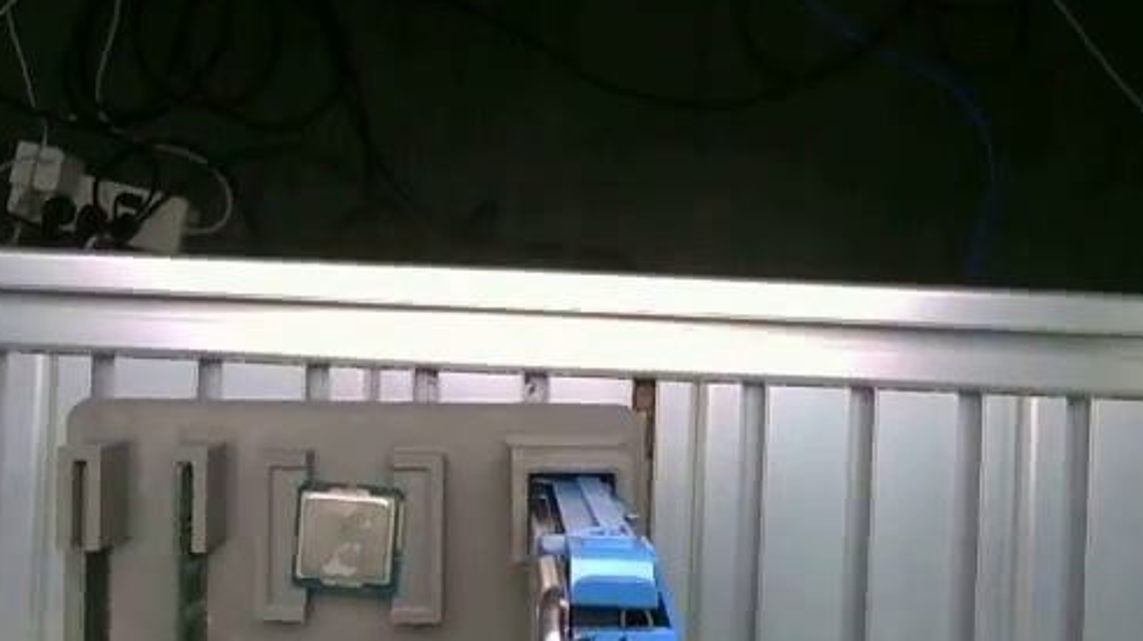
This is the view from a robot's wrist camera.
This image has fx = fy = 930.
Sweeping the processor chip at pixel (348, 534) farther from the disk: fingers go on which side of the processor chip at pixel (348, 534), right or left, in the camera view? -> right
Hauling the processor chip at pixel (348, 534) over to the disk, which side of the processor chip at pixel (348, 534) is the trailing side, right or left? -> left
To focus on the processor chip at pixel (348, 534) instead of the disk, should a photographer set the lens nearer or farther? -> farther
